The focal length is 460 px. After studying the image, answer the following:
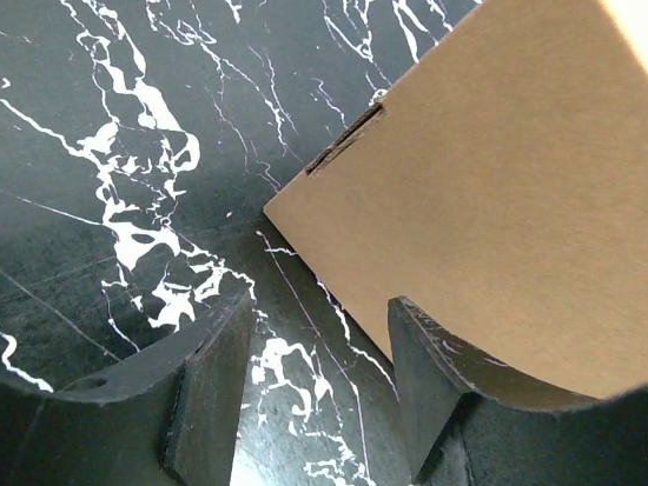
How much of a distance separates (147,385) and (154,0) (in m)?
0.23

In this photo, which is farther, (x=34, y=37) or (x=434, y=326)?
(x=34, y=37)

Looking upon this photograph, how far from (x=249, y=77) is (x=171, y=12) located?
0.168 feet

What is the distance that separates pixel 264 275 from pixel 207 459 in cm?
13.9

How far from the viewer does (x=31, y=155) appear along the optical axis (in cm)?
19.5

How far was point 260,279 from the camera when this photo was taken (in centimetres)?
22.8

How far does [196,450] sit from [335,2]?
0.30 m

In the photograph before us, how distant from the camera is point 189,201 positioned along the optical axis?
222mm

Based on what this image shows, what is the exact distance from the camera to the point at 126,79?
0.22 meters

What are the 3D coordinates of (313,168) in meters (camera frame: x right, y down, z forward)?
(-0.004, -0.030, 0.186)

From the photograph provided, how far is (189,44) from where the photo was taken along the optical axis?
0.24 m

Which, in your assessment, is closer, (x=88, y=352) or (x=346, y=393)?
(x=88, y=352)

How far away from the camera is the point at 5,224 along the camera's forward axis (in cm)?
18.4

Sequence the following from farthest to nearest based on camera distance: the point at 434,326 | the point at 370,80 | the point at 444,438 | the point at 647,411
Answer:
the point at 370,80, the point at 434,326, the point at 444,438, the point at 647,411

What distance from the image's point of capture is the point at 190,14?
250mm

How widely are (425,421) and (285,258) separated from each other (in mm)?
149

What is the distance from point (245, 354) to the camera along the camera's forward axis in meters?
0.14

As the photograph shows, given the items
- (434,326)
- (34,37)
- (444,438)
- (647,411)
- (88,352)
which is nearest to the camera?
(647,411)

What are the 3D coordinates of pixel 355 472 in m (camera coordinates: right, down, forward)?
(0.015, 0.114, 0.225)

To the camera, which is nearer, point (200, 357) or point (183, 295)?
point (200, 357)

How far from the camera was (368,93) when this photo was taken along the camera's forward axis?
0.971 feet

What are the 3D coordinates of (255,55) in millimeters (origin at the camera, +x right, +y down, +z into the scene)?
(-39, -107, 262)

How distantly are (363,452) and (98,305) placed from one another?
14.5cm
